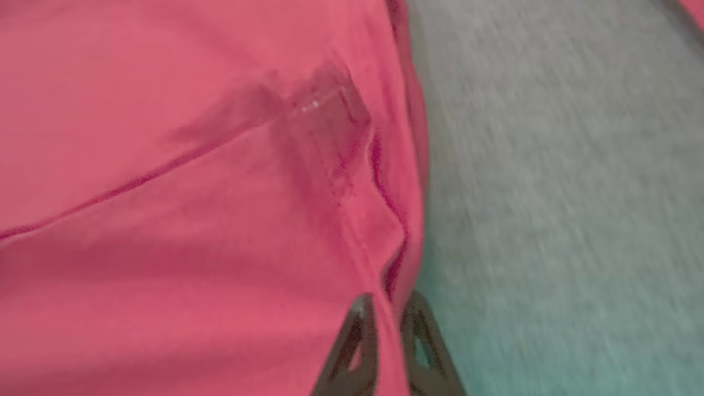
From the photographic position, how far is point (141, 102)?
0.163 metres

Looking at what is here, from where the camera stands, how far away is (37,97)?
7.13 inches

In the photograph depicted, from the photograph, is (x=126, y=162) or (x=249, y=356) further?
(x=126, y=162)

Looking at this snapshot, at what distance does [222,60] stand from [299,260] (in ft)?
0.267

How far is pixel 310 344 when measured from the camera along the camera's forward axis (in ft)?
0.337

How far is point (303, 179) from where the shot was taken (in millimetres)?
122

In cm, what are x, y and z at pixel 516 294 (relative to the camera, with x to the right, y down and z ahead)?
(3.6, 2.1, 10.2)

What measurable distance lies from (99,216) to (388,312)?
8.3 cm

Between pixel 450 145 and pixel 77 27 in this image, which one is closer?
pixel 450 145

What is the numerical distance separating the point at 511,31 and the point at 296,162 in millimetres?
77

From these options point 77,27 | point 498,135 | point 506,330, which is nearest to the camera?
point 506,330

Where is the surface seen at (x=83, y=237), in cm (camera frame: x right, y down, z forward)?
(-6.9, 1.0, 12.8)

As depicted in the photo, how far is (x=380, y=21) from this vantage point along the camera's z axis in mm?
147

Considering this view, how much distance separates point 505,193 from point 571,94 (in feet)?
0.119

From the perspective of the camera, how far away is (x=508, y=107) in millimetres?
132

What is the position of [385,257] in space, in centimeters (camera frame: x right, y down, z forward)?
(0.7, 1.3, 10.3)

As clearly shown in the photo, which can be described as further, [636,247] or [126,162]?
[126,162]

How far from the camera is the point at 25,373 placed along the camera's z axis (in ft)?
0.377

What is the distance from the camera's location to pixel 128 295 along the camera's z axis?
0.122 meters

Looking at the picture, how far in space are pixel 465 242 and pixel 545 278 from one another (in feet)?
0.064

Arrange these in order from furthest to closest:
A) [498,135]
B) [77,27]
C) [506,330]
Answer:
[77,27] > [498,135] > [506,330]

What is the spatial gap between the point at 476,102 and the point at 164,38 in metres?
0.111

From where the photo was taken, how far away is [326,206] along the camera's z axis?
119 millimetres
